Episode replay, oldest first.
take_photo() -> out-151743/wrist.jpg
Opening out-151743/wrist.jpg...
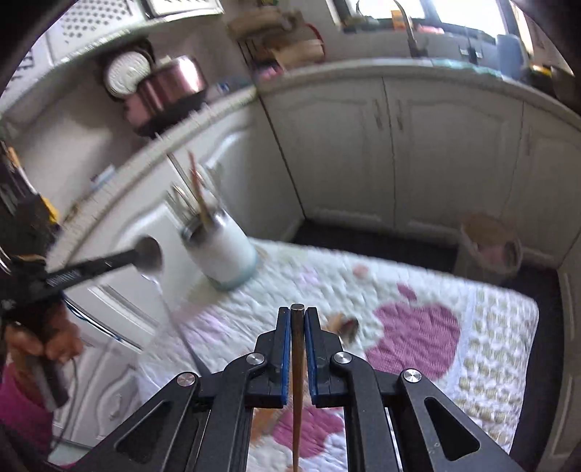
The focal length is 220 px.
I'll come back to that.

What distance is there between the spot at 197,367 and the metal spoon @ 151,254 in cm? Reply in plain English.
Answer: roughly 19.0 centimeters
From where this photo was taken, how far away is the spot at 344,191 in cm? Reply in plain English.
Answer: Its depth is about 89.9 centimeters.
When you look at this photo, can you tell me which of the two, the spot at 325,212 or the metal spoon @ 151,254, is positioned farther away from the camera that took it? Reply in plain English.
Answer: Probably the spot at 325,212.
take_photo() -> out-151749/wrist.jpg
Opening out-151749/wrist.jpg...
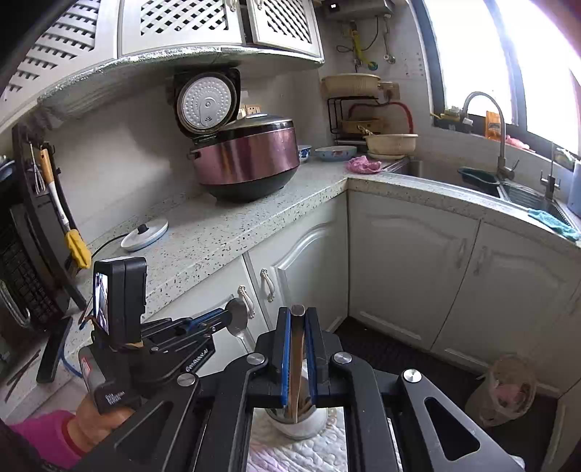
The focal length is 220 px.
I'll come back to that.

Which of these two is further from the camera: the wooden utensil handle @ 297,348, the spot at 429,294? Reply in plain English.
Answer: The spot at 429,294, it's more distant.
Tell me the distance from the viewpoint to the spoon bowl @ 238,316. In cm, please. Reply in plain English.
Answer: The spoon bowl @ 238,316 sits about 26.0 centimeters away.
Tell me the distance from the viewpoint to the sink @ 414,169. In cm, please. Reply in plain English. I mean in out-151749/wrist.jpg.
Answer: Maybe 91.0 centimeters.
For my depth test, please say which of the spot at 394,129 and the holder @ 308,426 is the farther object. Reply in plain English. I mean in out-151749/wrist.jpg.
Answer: I think the spot at 394,129.
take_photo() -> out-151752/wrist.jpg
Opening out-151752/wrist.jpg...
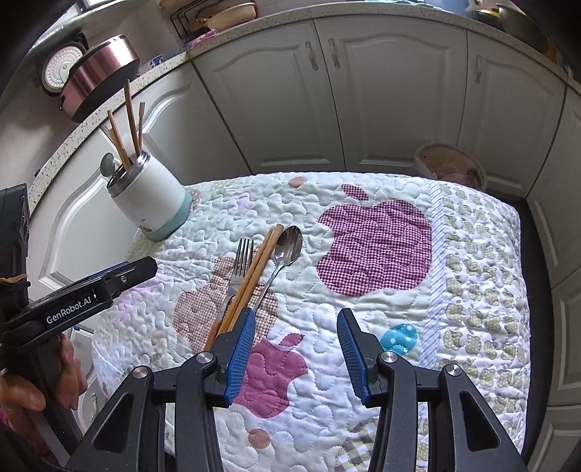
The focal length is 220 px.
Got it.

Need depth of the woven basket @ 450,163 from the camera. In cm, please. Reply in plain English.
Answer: It's roughly 61.4 centimeters from the lens.
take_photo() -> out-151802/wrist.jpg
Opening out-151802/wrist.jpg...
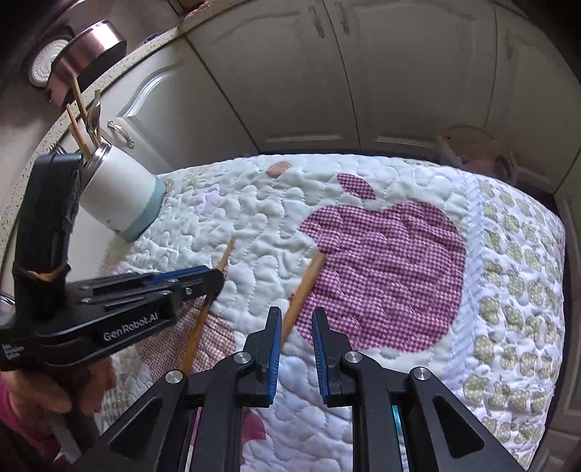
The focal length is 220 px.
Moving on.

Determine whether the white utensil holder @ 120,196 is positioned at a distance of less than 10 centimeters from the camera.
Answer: no
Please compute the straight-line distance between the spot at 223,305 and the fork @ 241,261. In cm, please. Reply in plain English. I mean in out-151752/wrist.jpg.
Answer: 5.3 centimeters or so.
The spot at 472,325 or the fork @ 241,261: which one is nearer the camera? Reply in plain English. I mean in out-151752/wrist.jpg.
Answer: Looks like the spot at 472,325.
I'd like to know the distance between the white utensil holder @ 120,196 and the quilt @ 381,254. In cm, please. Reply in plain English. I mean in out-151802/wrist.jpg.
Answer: Somewhere around 29.2 centimeters.
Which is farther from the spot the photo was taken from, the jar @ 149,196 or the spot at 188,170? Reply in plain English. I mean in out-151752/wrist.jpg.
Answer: That's the spot at 188,170.
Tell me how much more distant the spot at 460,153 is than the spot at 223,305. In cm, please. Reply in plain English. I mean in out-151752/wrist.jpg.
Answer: It's 34.1 centimeters deeper.
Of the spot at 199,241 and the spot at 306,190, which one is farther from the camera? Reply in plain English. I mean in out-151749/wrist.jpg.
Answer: It's the spot at 306,190.
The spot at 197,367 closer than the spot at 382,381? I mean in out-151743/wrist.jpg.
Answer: no
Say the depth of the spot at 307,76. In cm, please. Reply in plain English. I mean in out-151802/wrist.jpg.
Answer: Estimated at 52.6 centimeters.
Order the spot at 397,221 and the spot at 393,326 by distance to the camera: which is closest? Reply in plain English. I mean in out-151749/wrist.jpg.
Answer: Closer: the spot at 397,221
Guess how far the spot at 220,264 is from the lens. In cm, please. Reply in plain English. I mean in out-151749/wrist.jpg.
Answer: That's 42.3 centimeters.
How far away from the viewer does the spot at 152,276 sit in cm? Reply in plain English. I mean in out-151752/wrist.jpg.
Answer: Roughly 16.4 centimeters.
